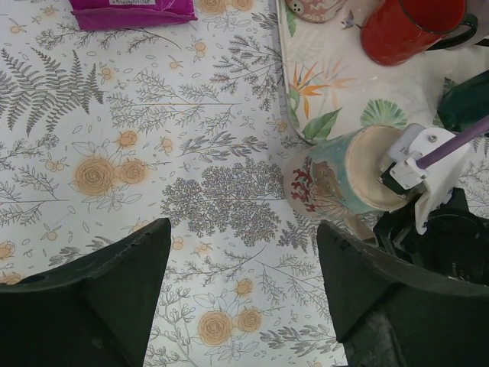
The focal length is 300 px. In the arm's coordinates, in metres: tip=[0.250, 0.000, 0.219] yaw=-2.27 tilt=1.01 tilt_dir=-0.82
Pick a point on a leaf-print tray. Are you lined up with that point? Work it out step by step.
Leaf-print tray: at (340, 93)
Going straight down, the gripper lands at: (209, 225)
Gap right in the image ~ 0.169 m
Gap up in the image ~ 0.178 m
Image right, in the arm's axes = (cos(yaw), sin(yaw)) = (cos(-2.27), sin(-2.27)) = (-0.644, -0.765)
Image up, in the arm's axes = (-sin(yaw), cos(yaw)) = (0.765, -0.644)
Move = gap right * image right + gap up * image up = 0.169 * (-0.644, -0.765) + 0.178 * (0.765, -0.644) = (0.027, -0.244) m
New position = tip + move = (0.250, 0.000) + (0.027, -0.244) = (0.277, -0.244) m
Length of the move = sqrt(0.027**2 + (-0.244)**2) = 0.245 m
Lined up (within 0.02 m)? 0.245 >= 0.02, so no
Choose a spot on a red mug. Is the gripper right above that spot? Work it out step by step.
Red mug: at (401, 28)
Going straight down, the gripper lands at: (209, 225)
Gap right in the image ~ 0.209 m
Gap up in the image ~ 0.229 m
Image right, in the arm's axes = (cos(yaw), sin(yaw)) = (cos(-2.27), sin(-2.27)) = (-0.644, -0.765)
Image up, in the arm's axes = (-sin(yaw), cos(yaw)) = (0.765, -0.644)
Move = gap right * image right + gap up * image up = 0.209 * (-0.644, -0.765) + 0.229 * (0.765, -0.644) = (0.041, -0.307) m
New position = tip + move = (0.250, 0.000) + (0.041, -0.307) = (0.291, -0.307) m
Length of the move = sqrt(0.041**2 + (-0.307)**2) = 0.310 m
Lined up (within 0.02 m)? 0.310 >= 0.02, so no
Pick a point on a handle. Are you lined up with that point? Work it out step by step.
Handle: at (471, 21)
Going straight down, the gripper lands at: (209, 225)
Gap right in the image ~ 0.300 m
Gap up in the image ~ 0.248 m
Image right, in the arm's axes = (cos(yaw), sin(yaw)) = (cos(-2.27), sin(-2.27)) = (-0.644, -0.765)
Image up, in the arm's axes = (-sin(yaw), cos(yaw)) = (0.765, -0.644)
Move = gap right * image right + gap up * image up = 0.300 * (-0.644, -0.765) + 0.248 * (0.765, -0.644) = (-0.003, -0.389) m
New position = tip + move = (0.250, 0.000) + (-0.003, -0.389) = (0.247, -0.389) m
Length of the move = sqrt((-0.003)**2 + (-0.389)**2) = 0.389 m
Lined up (within 0.02 m)? 0.389 >= 0.02, so no
